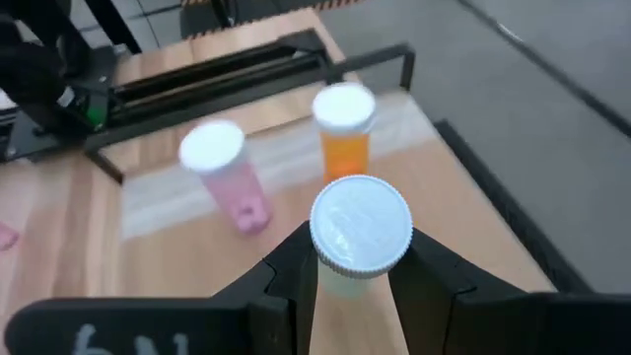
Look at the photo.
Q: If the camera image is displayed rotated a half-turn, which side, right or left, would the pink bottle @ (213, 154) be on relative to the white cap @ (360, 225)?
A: right
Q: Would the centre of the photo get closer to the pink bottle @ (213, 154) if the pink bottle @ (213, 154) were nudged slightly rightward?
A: yes
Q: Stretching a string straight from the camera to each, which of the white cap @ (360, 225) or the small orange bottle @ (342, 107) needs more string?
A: the small orange bottle
